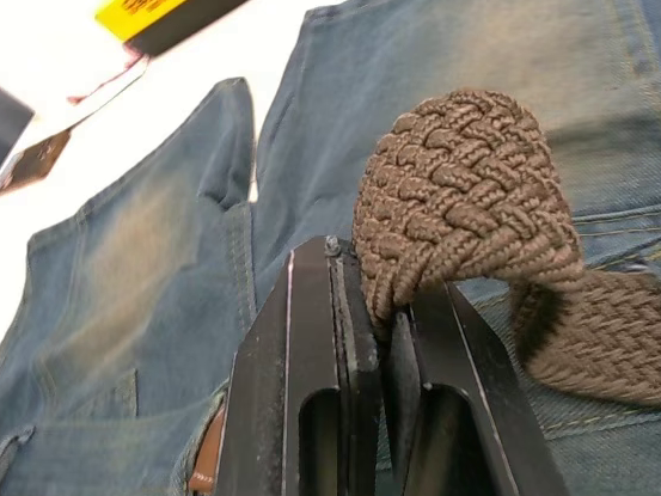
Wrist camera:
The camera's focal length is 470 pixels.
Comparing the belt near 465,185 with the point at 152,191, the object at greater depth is the point at 152,191.
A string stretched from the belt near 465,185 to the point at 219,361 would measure 0.191 metres.
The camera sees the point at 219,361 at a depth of 0.230 metres.
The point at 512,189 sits 0.063 metres from the camera.
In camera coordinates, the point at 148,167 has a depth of 0.419 metres.
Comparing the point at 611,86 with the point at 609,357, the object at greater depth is the point at 611,86.
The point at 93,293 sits 0.360 metres from the camera.
